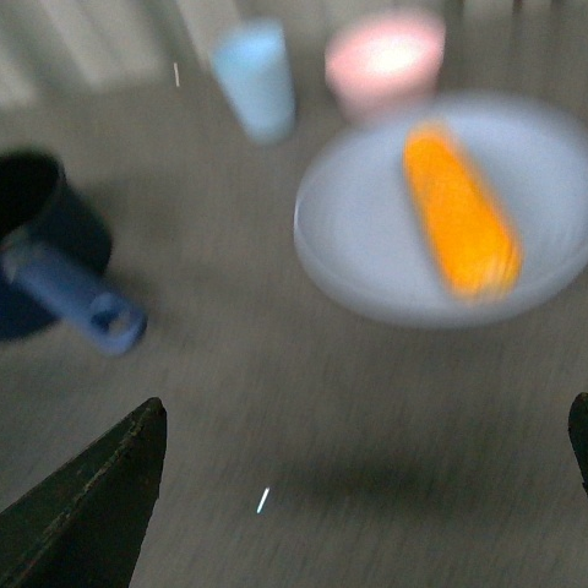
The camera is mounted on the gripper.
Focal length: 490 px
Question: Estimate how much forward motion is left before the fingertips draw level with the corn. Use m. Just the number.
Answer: 0.223

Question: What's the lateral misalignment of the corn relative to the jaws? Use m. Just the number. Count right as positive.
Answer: +0.078

